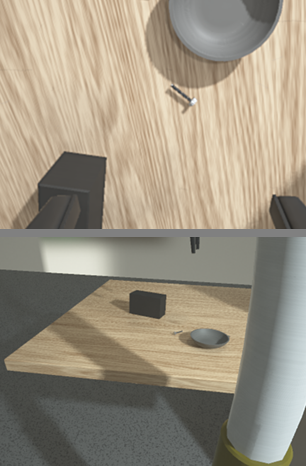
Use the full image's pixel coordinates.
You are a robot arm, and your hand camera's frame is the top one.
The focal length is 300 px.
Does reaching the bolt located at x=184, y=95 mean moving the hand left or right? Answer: Right for the bolt located at x=184, y=95.
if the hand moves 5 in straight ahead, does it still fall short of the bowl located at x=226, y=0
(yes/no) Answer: yes
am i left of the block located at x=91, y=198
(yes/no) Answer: no
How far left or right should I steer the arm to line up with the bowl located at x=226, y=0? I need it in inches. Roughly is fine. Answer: Roughly 2 in to the right.
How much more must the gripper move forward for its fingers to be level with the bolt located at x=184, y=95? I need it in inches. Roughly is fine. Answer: About 8 in along the axis.
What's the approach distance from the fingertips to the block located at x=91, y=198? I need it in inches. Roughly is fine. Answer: Roughly 5 in.
